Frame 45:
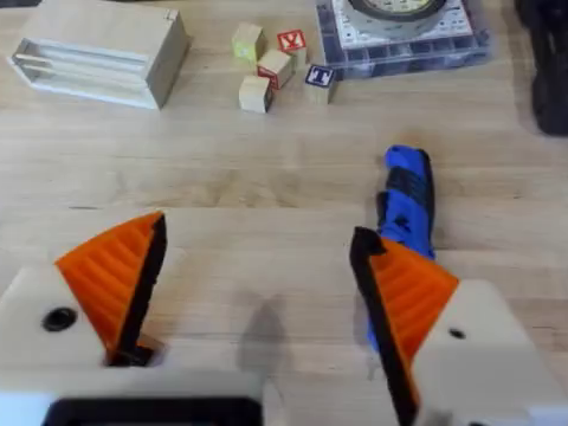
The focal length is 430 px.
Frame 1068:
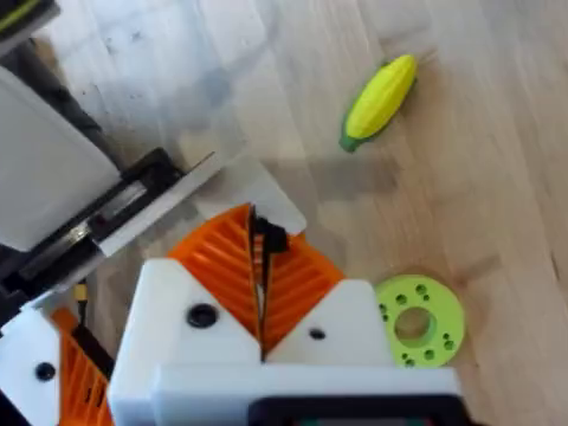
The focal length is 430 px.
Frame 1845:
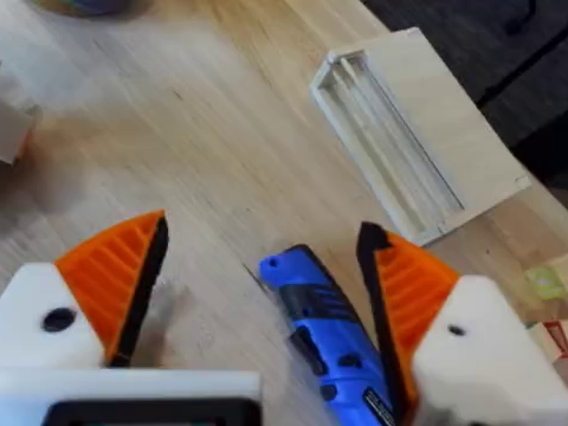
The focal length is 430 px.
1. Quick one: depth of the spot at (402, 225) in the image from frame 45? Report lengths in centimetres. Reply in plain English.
Looks like 40.7 cm.
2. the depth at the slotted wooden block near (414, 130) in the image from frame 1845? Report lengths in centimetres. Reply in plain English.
Roughly 37.9 cm.
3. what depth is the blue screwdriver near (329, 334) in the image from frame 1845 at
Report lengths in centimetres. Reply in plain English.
Roughly 30.0 cm.
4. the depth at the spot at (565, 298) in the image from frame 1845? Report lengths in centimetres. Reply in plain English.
Around 42.8 cm.
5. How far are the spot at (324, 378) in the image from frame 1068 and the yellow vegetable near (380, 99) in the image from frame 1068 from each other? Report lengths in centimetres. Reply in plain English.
I get 28.6 cm.
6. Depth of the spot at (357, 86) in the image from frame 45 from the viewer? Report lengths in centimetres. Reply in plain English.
Somewhere near 51.6 cm.
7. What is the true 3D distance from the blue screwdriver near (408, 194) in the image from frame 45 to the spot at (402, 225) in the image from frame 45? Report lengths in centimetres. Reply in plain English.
roughly 3.3 cm
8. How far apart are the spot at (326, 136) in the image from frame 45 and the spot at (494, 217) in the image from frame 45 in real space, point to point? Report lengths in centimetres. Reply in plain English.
They're about 19.0 cm apart.
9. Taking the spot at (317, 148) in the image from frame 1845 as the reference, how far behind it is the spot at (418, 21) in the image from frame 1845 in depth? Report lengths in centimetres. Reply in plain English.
Around 155.9 cm, I think.
